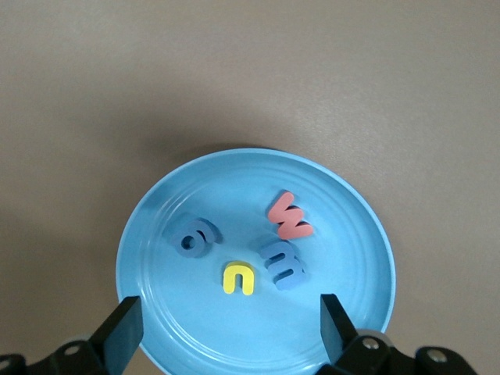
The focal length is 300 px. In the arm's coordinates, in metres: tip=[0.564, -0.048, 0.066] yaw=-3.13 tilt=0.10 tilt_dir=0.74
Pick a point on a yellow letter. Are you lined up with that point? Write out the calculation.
Yellow letter: pixel (235, 269)
Where the gripper would land: (242, 252)
Gap right in the picture ≈ -0.005 m
Gap up in the picture ≈ -0.011 m
Picture right, in the arm's axes = (cos(yaw), sin(yaw)) = (cos(-3.13), sin(-3.13)) = (-1.000, -0.012)
Picture up, in the arm's axes = (-sin(yaw), cos(yaw)) = (0.012, -1.000)
Move = gap right × picture right + gap up × picture up = -0.005 × (-1.000, -0.012) + (-0.011) × (0.012, -1.000) = (0.005, 0.011) m
Target = tip + move = (0.564, -0.048) + (0.005, 0.011) = (0.569, -0.037) m
Distance to move = √(0.005² + 0.011²) = 0.012 m
Lined up (within 0.02 m)? 0.012 < 0.02, so yes
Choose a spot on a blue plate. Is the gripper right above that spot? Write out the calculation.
Blue plate: pixel (201, 330)
Where the gripper would land: (242, 252)
Gap right in the picture ≈ -0.034 m
Gap up in the picture ≈ -0.065 m
Picture right, in the arm's axes = (cos(yaw), sin(yaw)) = (cos(-3.13), sin(-3.13)) = (-1.000, -0.012)
Picture up, in the arm's axes = (-sin(yaw), cos(yaw)) = (0.012, -1.000)
Move = gap right × picture right + gap up × picture up = -0.034 × (-1.000, -0.012) + (-0.065) × (0.012, -1.000) = (0.033, 0.065) m
Target = tip + move = (0.564, -0.048) + (0.033, 0.065) = (0.597, 0.017) m
Distance to move = √(0.033² + 0.065²) = 0.073 m
Lined up (within 0.02 m)? 0.073 ≥ 0.02, so no
